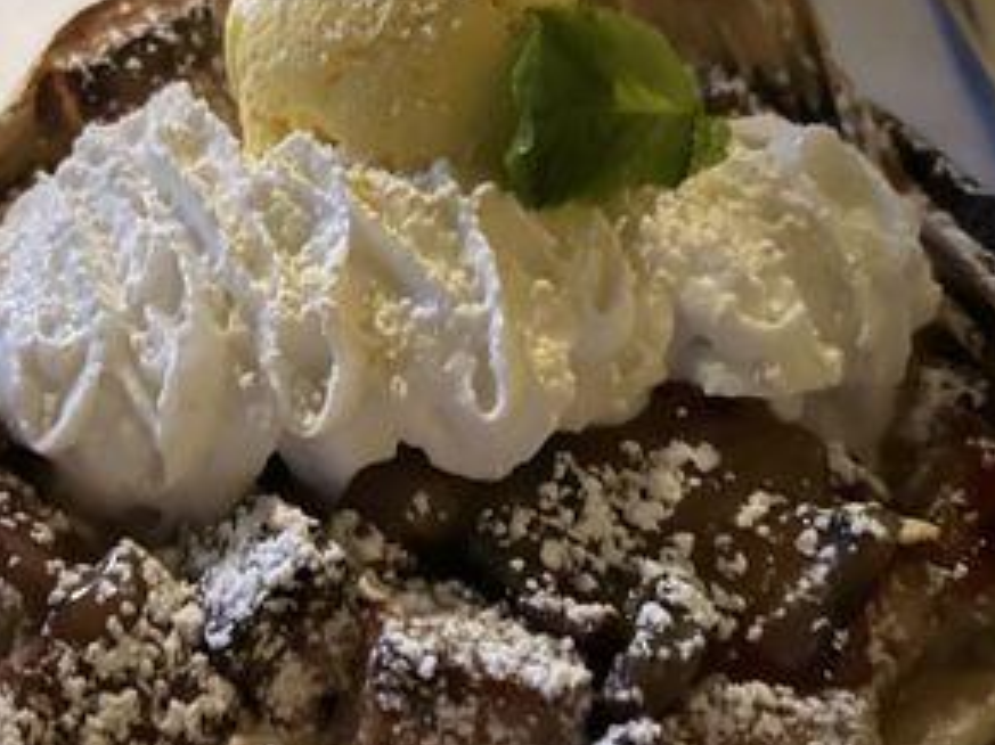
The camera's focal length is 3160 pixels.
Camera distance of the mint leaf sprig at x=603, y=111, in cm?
roughly 41.5 centimeters

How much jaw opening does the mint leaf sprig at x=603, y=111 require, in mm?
roughly 29 millimeters

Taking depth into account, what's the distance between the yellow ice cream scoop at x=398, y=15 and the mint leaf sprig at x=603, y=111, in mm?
roughly 31 millimeters

